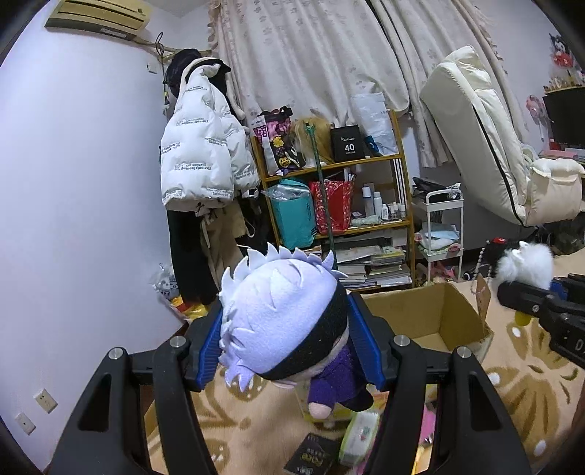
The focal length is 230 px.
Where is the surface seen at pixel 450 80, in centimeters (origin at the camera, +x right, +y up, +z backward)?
(60.5, 59.4, -51.6)

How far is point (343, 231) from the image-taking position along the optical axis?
1.053m

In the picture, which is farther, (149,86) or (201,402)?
(149,86)

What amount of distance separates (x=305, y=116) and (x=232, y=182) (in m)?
0.618

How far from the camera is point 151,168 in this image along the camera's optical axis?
3.401 ft

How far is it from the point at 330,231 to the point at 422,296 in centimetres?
69.9

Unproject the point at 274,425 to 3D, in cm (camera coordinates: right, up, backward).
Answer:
(-2.1, -26.4, -23.7)

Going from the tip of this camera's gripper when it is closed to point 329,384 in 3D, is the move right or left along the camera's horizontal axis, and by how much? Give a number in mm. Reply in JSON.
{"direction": "right", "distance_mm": 21}

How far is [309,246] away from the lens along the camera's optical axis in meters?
1.086

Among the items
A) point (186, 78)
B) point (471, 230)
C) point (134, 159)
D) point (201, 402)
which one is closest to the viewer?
point (201, 402)

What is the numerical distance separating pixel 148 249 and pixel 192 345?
3.718 feet

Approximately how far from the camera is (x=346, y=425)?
0.215 meters

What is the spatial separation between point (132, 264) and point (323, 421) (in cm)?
104.0

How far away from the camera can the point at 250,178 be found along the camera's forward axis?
959 mm

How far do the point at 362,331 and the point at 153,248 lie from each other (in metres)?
1.181

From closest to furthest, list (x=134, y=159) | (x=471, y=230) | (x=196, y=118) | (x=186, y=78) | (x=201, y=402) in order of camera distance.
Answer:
(x=201, y=402) → (x=196, y=118) → (x=186, y=78) → (x=134, y=159) → (x=471, y=230)

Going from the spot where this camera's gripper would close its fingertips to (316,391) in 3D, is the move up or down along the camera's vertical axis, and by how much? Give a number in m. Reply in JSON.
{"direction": "down", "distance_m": 0.043}

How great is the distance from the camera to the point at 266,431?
0.226m

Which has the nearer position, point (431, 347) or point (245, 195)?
point (431, 347)

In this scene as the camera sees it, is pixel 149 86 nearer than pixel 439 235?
No

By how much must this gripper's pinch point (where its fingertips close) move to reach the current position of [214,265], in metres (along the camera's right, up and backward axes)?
(-0.361, -0.097, -0.915)

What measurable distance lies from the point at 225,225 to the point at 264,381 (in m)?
0.830

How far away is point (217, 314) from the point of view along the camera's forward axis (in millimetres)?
94

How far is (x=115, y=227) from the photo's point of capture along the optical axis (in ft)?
2.679

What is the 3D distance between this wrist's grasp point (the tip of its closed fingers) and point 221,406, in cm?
31.1

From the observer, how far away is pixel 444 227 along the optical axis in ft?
3.068

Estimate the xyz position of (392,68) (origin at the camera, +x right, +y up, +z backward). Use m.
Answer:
(0.558, 0.923, -0.866)
